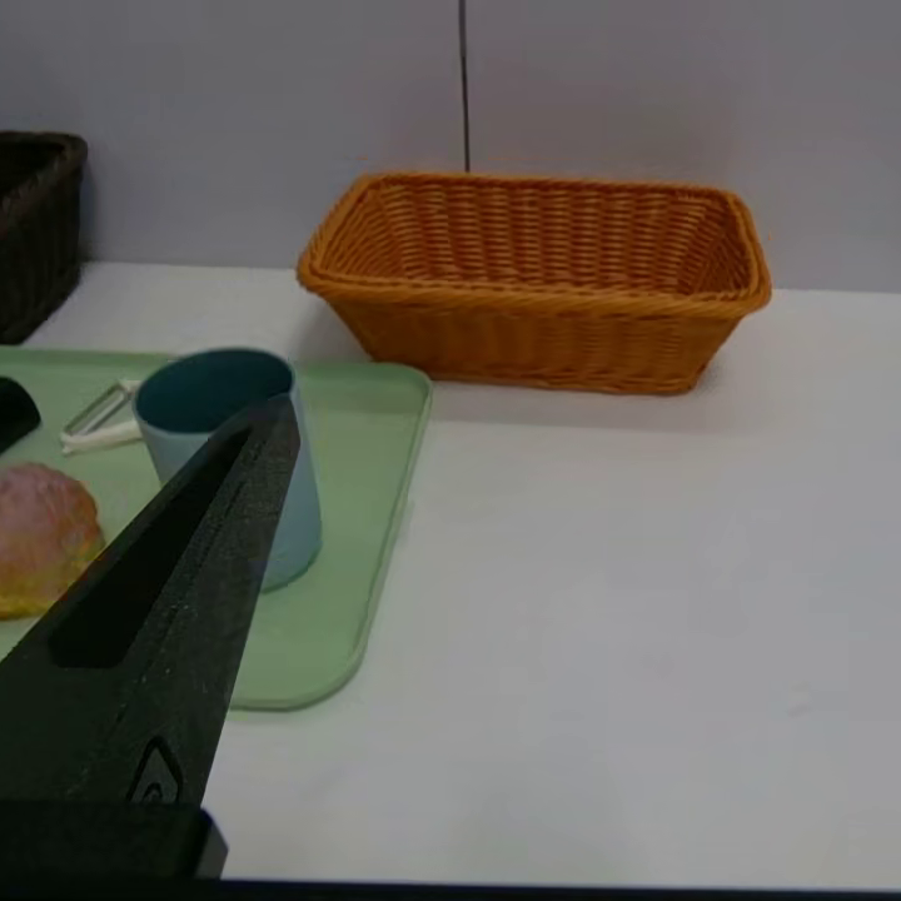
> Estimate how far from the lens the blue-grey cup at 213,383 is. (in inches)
15.3 inches
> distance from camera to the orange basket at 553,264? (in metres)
0.635 metres
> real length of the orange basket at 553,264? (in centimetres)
28.4 centimetres
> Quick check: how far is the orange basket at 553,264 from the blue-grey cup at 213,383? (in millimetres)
320 millimetres
